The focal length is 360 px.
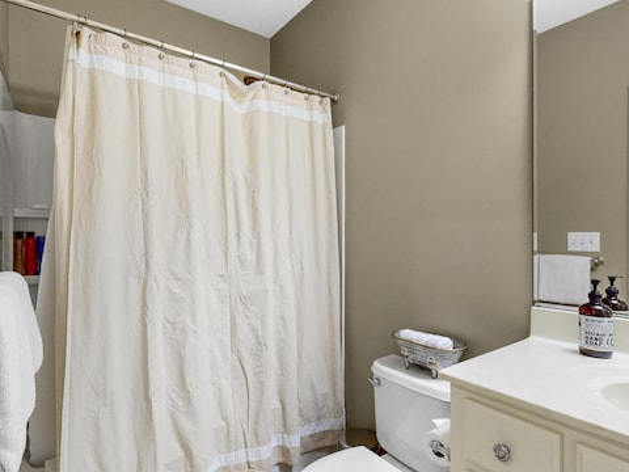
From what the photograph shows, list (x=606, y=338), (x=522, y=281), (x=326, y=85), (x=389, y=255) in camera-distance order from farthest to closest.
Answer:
1. (x=326, y=85)
2. (x=389, y=255)
3. (x=522, y=281)
4. (x=606, y=338)

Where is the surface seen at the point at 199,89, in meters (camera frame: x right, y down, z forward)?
(-0.50, -0.63, 1.54)

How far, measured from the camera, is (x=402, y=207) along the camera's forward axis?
5.58 feet

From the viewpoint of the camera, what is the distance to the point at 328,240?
1.93 metres

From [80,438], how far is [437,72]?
195 cm

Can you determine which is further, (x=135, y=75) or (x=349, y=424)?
(x=349, y=424)

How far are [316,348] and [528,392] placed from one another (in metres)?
1.17

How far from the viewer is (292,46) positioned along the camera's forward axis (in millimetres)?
2329

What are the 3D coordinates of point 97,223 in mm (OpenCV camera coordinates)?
(-780, -45, 1265)

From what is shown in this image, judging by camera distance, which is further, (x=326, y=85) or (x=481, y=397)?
(x=326, y=85)

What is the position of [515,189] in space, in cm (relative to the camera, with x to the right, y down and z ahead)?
(71, -17, 134)

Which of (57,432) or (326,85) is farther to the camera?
(326,85)

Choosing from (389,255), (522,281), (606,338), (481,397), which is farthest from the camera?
(389,255)

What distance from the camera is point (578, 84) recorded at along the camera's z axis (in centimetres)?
121

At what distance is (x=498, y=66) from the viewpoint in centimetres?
137

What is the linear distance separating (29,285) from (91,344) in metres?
0.57

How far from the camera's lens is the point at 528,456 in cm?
77

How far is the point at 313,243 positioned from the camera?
1888 millimetres

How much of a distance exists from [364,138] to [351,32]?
1.89ft

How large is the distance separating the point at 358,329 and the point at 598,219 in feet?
3.69

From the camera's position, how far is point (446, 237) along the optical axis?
1.54 metres

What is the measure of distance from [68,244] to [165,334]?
49 cm

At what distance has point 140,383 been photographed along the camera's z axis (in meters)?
1.34
